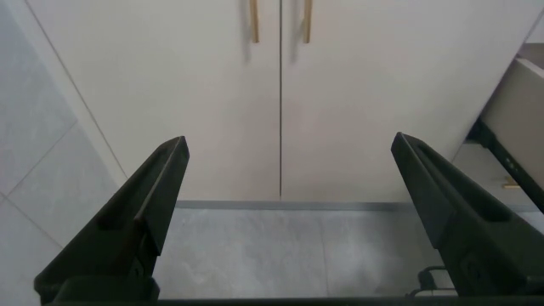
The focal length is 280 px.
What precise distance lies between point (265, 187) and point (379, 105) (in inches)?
13.69

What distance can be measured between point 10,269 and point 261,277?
50.9 centimetres

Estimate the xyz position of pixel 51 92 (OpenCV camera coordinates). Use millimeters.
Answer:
(-425, -122, 517)

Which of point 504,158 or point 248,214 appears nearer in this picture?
point 504,158

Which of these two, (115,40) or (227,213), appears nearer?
(115,40)

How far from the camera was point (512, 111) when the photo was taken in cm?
48.0

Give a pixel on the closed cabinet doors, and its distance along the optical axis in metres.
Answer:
(280, 85), 0.515 metres

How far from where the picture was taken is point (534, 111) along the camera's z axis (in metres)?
0.438

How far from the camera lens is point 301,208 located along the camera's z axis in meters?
0.838

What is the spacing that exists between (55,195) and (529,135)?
2.859 ft

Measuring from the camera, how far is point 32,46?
1.569 ft

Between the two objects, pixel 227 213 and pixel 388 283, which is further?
pixel 227 213

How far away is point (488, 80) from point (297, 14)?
0.370 metres

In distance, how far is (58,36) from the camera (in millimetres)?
463

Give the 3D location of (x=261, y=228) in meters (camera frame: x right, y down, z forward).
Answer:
(-0.030, 0.217, 0.815)

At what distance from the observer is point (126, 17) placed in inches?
17.19

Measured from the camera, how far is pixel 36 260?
1.608 feet

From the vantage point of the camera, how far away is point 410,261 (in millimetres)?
737
